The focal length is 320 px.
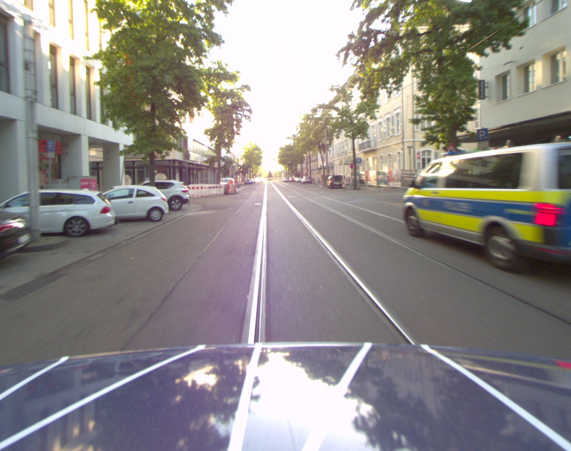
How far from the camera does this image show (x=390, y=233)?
31.7ft

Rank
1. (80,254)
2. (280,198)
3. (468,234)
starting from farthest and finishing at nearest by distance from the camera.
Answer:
(280,198), (80,254), (468,234)

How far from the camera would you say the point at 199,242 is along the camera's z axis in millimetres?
8820

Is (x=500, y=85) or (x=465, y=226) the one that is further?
(x=500, y=85)

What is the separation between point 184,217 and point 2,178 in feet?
23.0

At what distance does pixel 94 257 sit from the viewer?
7.58 meters

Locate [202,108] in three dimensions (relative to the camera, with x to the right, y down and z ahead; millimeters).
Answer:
(-3804, -5291, 13786)

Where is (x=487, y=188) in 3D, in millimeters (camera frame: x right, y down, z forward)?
(3268, -641, 5554)

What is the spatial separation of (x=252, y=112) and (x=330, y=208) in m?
18.7

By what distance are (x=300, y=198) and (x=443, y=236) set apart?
18.6 m

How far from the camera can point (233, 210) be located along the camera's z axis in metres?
16.9

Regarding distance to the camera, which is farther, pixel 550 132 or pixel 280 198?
pixel 280 198

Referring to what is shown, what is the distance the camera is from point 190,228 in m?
11.5

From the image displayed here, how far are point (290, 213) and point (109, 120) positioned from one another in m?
9.92

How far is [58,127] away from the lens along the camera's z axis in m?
12.5

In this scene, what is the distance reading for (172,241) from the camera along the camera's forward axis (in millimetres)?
9220

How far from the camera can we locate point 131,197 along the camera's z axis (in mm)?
13402

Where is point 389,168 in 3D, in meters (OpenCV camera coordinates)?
(11.77, -6.72, 37.58)

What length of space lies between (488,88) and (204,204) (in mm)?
19379

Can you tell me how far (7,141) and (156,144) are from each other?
5818 mm

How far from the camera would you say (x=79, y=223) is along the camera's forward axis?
9688 millimetres

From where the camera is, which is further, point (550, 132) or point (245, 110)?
point (245, 110)

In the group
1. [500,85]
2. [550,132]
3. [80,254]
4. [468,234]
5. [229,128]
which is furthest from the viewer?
[229,128]
